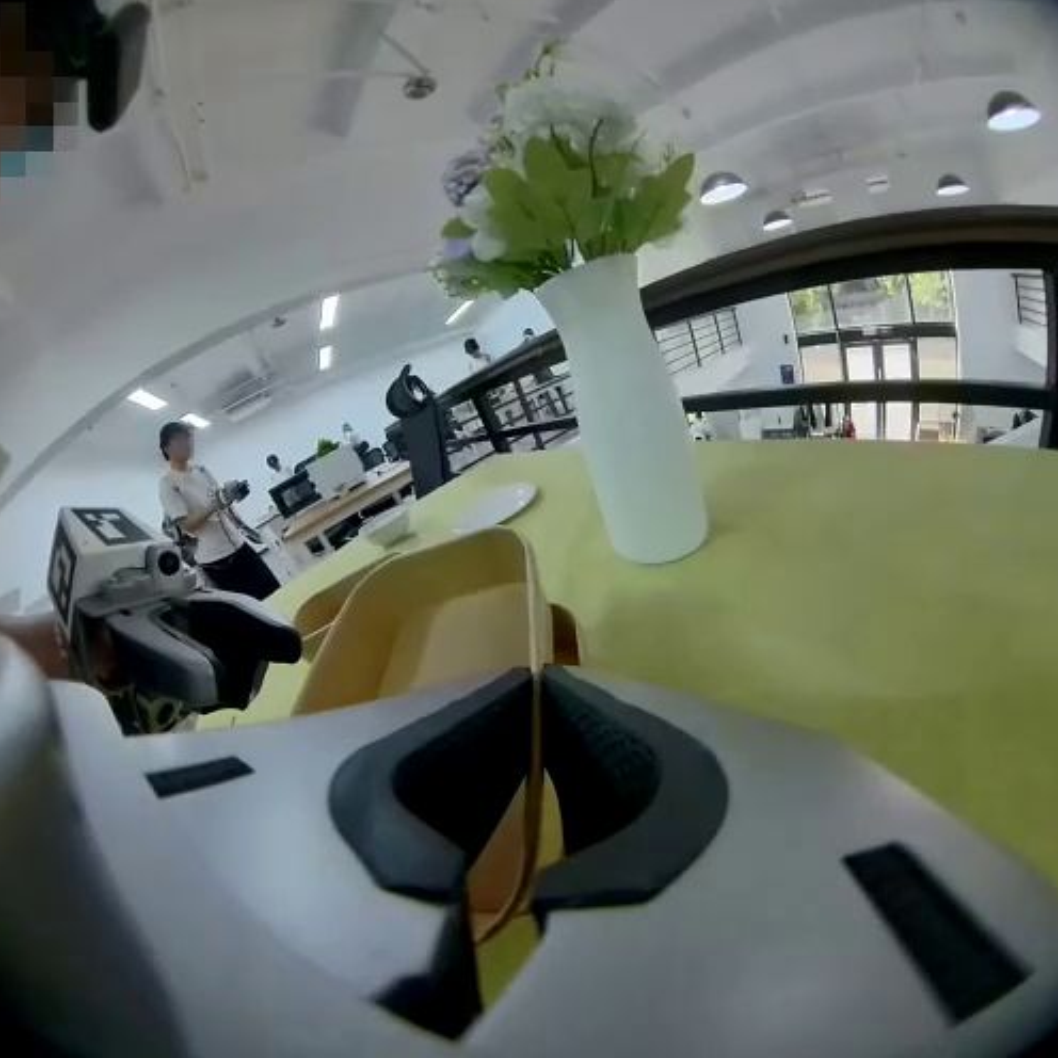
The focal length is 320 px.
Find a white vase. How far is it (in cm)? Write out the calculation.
Position in the image: (634, 427)
Edge pixels: (582, 425), (678, 397)
Span in pixels = √((678 − 582)² + (425 − 397)²) = 100 px
Actual span ≈ 7.6 cm
Depth = focal length × actual span ÷ span in pixels = 320 × 7.6 ÷ 100 = 24.3 cm
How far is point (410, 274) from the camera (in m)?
2.176
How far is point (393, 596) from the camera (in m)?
0.169
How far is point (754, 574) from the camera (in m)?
0.210
